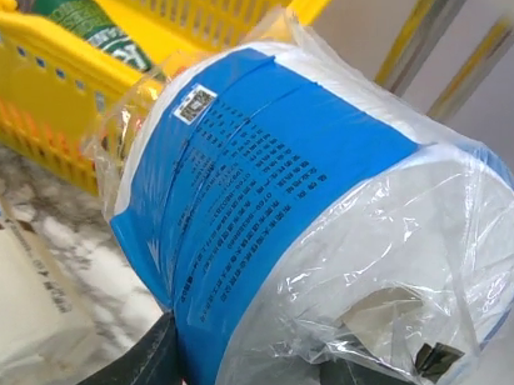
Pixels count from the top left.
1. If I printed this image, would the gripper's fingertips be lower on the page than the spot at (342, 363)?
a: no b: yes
a
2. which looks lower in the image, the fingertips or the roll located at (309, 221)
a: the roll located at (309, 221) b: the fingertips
b
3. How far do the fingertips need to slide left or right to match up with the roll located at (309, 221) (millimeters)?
Right 13 mm.
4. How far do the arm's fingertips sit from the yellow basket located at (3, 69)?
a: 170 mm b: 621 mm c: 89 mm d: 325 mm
d
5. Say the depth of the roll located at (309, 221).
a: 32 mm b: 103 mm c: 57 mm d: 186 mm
b
